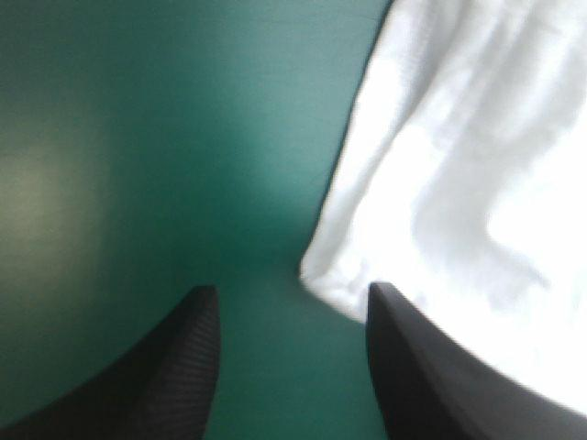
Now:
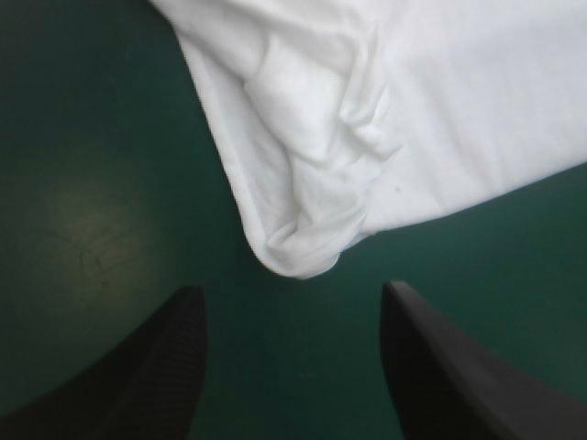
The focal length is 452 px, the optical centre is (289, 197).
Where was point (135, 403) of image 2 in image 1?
on the gripper
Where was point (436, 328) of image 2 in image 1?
on the gripper
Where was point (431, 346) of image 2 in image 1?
on the gripper
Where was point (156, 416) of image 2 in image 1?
on the gripper
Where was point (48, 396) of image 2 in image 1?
on the gripper
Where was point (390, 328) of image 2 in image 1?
on the gripper
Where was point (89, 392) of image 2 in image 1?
on the gripper
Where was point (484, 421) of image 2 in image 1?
on the gripper
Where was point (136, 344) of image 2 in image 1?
on the gripper
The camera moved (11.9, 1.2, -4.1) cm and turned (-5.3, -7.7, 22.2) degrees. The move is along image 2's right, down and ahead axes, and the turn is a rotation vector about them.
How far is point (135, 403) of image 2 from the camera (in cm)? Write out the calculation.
Same point in image 1: it moves with the camera, so can't triangulate
Depth by eye ≈ 7.1 cm
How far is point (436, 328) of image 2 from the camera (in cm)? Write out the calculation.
Same point in image 1: it moves with the camera, so can't triangulate
Depth by eye ≈ 9.1 cm
